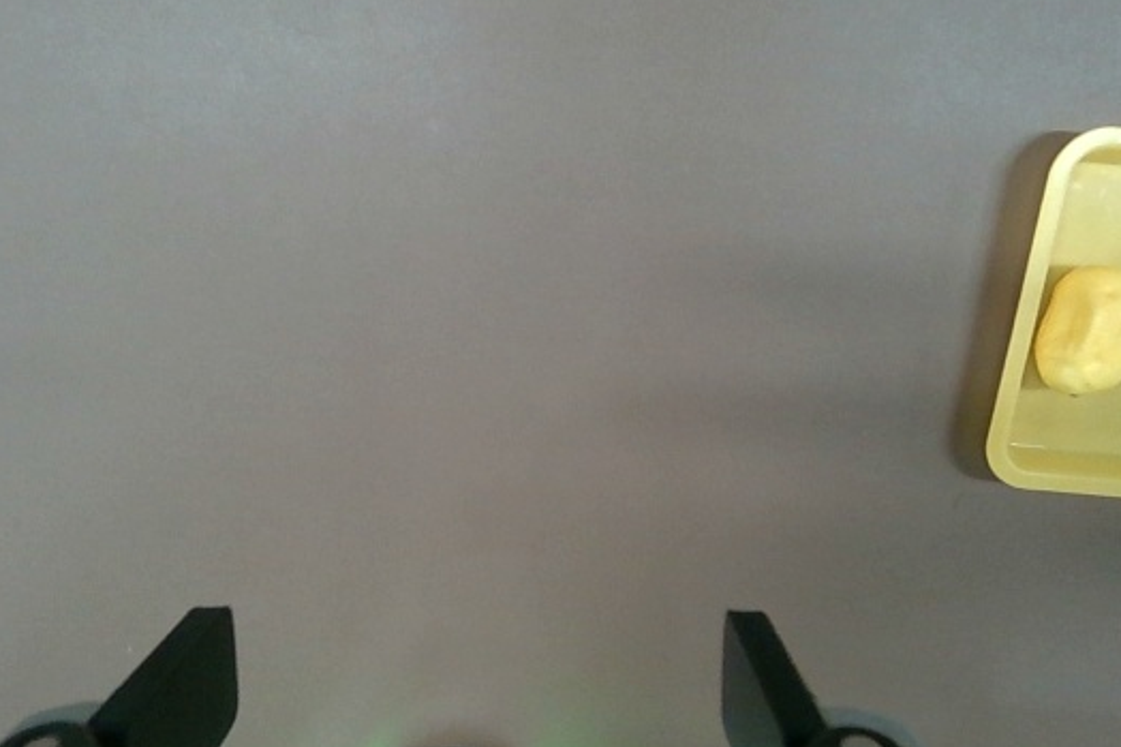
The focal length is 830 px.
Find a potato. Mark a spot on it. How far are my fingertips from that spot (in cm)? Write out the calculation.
Where the fingertips would meet: at (480, 665), depth ≈ 16.4 cm
Potato: at (1094, 326), depth ≈ 57.3 cm
Forward = object depth - fingertip depth = 57.3 - 16.4 = 40.9 cm
Right of the fingertips ≈ 40.2 cm
Down from the fingertips ≈ -8.0 cm
Total distance = sqrt(forward^2 + right^2 + down^2) = sqrt(40.9^2 + 40.2^2 + (-8.0)^2) = 57.9 cm
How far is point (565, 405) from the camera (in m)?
0.642
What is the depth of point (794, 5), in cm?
56.6
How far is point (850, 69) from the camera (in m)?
0.575
